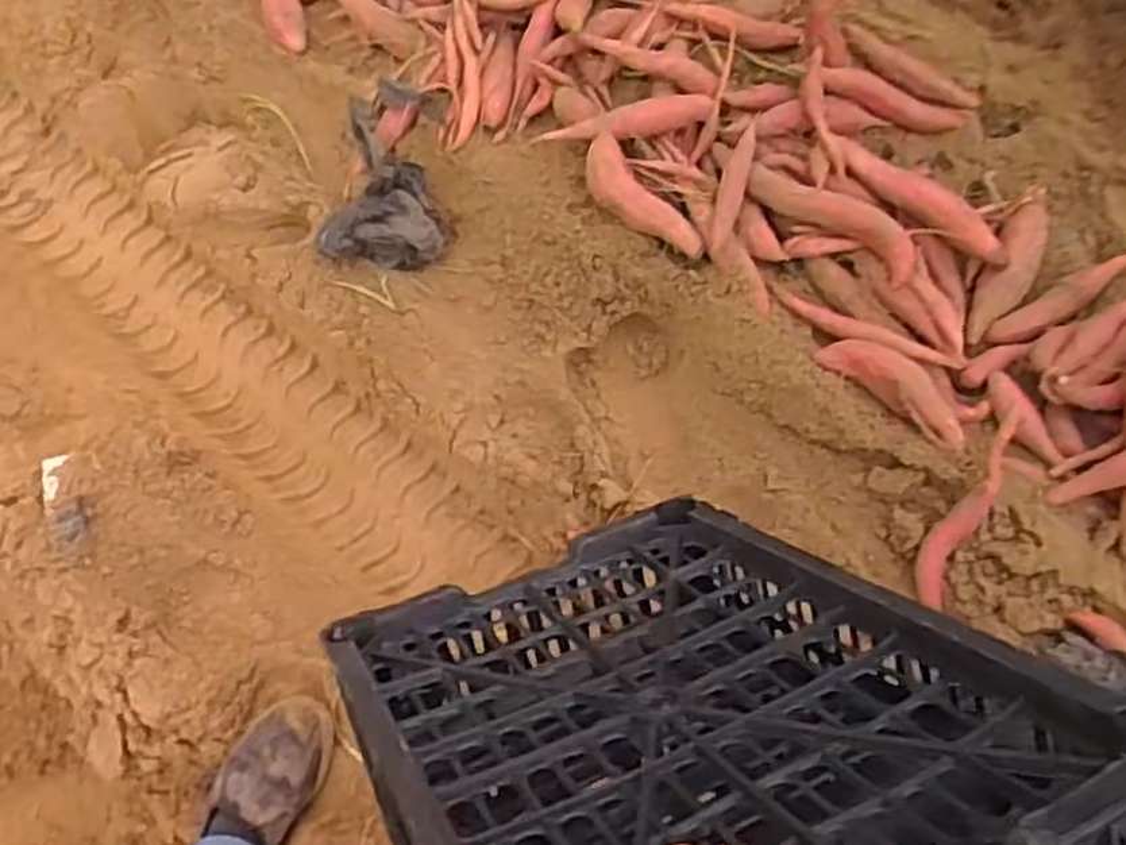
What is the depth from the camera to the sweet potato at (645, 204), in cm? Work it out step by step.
Edge pixels: (592, 139), (699, 258)
Actual size parallel to the image plane ≈ 22.2 cm
Apparent size = sqrt((699 - 592)^2 + (258 - 139)^2) = 160 px
Focal length ≈ 950 px
Depth = focal length * actual size / apparent size = 950 * 22.2 / 160 = 131.8 cm
